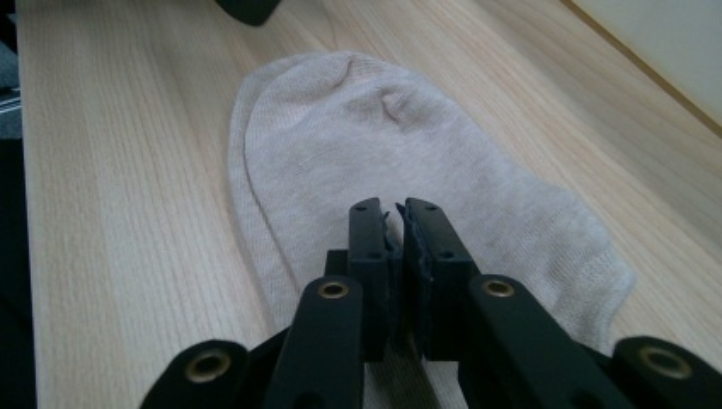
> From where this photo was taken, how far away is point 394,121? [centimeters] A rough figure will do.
around 13 centimeters
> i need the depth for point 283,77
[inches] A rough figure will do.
around 6 inches
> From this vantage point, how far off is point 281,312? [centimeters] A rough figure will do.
around 10 centimeters
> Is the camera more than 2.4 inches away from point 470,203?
yep
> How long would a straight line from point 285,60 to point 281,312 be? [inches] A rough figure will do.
around 4 inches
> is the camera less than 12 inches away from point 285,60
yep
